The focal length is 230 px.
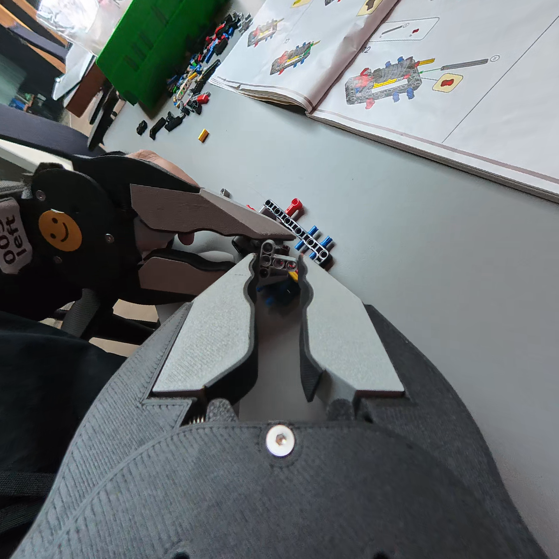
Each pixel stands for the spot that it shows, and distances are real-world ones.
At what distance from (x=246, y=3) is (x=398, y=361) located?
593mm

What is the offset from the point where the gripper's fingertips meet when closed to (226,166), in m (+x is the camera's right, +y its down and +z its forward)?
(-0.064, -0.126, 0.137)

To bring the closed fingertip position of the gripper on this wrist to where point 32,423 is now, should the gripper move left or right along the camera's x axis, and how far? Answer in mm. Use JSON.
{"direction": "left", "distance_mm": 211}

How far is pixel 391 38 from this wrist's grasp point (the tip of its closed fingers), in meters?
0.22

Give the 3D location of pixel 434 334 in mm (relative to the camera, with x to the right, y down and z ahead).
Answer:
(87, 31, 132)

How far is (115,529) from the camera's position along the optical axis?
3.9 centimetres

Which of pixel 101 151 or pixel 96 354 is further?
pixel 101 151

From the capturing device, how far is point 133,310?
154.9 cm

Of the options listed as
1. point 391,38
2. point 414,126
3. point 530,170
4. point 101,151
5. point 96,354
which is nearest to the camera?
point 530,170

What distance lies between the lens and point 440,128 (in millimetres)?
159

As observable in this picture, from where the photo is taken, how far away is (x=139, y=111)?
1.756 feet

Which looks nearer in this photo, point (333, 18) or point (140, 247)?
point (140, 247)

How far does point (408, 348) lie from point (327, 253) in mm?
105

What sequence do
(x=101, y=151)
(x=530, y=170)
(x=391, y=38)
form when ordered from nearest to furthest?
(x=530, y=170) < (x=391, y=38) < (x=101, y=151)

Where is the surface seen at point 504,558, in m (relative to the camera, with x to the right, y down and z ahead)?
(0.035, 0.044, 0.037)

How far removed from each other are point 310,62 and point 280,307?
24.2cm

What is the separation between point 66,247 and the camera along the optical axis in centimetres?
15.0

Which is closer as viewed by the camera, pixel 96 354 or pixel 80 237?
pixel 80 237

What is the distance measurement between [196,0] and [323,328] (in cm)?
64.2

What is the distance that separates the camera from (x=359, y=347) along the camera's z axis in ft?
0.25

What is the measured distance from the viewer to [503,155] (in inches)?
5.33

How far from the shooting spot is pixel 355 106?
0.668ft

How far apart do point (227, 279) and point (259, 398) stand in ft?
0.37

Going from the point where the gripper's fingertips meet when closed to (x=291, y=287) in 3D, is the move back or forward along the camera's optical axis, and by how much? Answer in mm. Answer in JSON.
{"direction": "forward", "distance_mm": 31}

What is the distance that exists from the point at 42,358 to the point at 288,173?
318 mm

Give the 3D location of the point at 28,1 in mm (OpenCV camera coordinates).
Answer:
(-3024, -3354, 2831)

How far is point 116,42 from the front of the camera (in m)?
0.40
